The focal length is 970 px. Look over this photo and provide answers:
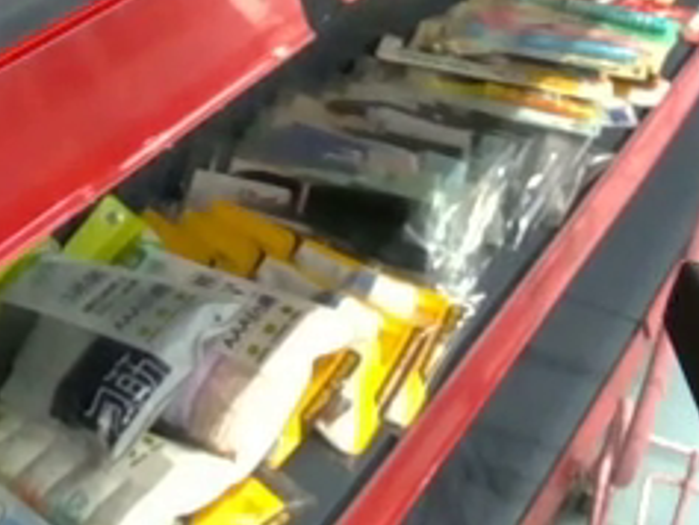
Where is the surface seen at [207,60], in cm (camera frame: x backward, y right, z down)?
(-24.7, -3.5, -5.0)

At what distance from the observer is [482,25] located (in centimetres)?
107.4

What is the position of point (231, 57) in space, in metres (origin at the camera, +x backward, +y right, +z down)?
(-0.253, -0.030, -0.052)

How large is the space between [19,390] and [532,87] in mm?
593

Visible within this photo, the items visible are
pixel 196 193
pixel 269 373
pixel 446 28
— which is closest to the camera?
pixel 269 373

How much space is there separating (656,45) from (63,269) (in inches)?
27.80

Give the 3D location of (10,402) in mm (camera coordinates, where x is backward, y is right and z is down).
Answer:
(-594, -211, 88)

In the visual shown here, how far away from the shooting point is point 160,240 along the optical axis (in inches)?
28.78

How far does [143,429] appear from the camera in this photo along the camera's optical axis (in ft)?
1.808

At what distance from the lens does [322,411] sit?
2.091 feet

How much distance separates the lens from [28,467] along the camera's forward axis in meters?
0.563

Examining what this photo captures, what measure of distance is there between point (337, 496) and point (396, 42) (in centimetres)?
56.2

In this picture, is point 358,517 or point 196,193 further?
point 196,193

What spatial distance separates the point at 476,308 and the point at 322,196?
0.165 metres

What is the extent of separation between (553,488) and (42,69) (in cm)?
100.1

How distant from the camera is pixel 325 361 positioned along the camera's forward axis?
2.087 feet

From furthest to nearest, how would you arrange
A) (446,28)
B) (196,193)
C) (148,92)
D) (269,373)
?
(446,28)
(196,193)
(269,373)
(148,92)

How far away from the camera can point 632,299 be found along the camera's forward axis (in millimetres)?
1320

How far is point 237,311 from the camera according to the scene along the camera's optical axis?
61.5 cm

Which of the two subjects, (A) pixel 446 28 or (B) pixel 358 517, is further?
(A) pixel 446 28

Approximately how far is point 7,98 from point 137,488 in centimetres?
38.5

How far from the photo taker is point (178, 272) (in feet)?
2.204
